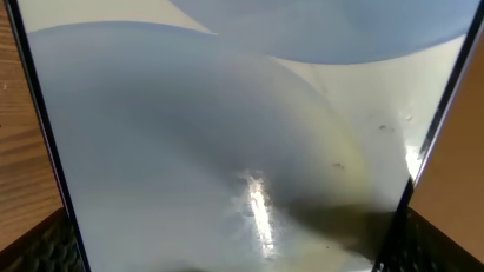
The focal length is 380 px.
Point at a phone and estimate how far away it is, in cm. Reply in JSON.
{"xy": [245, 41], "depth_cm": 6.5}
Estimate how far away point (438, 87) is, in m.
0.069
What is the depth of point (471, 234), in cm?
77.5
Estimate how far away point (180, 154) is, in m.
0.077
